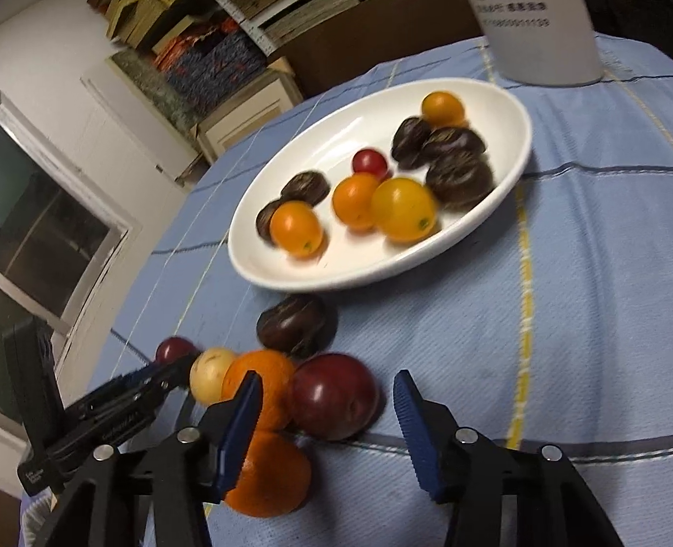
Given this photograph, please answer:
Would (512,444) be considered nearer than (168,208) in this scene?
Yes

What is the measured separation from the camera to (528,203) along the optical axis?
0.508ft

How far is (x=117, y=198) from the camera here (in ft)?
3.617

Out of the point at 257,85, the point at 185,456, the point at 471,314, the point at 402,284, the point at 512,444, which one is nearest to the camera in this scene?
the point at 185,456

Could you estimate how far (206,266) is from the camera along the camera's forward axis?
0.338 metres

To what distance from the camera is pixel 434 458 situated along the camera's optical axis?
65 millimetres

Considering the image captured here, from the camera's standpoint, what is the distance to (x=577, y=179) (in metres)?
0.140

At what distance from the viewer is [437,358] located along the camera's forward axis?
0.439ft

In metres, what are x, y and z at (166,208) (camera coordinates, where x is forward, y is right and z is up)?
(1.301, -0.826, 0.337)

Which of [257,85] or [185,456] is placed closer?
[185,456]

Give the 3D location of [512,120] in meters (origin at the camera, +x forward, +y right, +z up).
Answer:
(0.162, 0.119, 0.106)

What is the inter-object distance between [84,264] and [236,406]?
58.41 inches

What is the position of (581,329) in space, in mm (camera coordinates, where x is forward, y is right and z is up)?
(100, 109, -22)

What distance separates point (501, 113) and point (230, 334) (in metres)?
0.274

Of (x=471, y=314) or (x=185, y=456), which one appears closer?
(x=185, y=456)

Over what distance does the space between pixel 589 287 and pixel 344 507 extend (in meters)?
0.156

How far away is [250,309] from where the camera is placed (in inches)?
9.25

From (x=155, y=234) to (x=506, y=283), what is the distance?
1.482 meters

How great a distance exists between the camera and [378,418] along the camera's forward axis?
130mm

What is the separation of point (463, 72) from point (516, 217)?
286 millimetres

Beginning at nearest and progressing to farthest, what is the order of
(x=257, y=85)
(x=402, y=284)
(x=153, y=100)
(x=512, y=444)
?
(x=512, y=444) → (x=402, y=284) → (x=257, y=85) → (x=153, y=100)

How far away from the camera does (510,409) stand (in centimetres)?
10.1

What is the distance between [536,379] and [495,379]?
1.9 cm
